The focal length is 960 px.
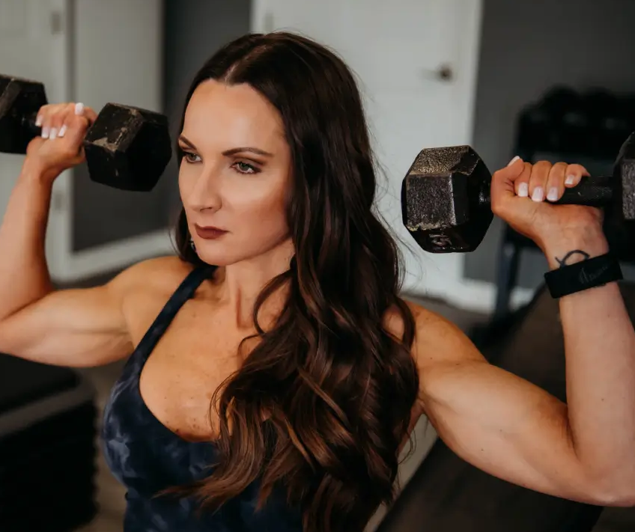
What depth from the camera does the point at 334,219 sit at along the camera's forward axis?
3.61 ft

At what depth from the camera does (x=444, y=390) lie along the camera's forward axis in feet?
3.39

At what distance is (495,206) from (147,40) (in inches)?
166

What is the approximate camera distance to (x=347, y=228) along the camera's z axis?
43.8 inches

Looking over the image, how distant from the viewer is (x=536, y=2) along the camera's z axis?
4.20 m

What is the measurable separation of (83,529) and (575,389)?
187 cm

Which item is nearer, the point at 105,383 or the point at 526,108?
the point at 105,383

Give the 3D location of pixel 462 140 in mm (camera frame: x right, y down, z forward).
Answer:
(658, -571, 4355)

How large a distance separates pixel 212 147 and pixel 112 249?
13.0 ft

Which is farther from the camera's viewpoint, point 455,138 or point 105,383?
point 455,138

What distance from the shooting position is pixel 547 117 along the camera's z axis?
397 cm

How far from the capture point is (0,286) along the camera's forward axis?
4.20 ft

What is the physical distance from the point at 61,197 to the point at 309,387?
11.9 ft

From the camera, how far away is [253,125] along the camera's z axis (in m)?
1.04

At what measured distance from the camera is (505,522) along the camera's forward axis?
1.22m

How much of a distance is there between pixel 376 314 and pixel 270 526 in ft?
0.89

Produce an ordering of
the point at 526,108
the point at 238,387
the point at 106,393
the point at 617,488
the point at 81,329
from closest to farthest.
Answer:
the point at 617,488 → the point at 238,387 → the point at 81,329 → the point at 106,393 → the point at 526,108

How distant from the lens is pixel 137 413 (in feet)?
3.82

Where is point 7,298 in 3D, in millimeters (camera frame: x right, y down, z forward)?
(-420, 44, 1289)

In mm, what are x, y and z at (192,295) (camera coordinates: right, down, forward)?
(-170, 41, 1298)

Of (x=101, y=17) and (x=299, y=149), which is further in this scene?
(x=101, y=17)

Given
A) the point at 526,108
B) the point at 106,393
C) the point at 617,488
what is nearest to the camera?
the point at 617,488

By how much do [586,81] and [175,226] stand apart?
325 centimetres
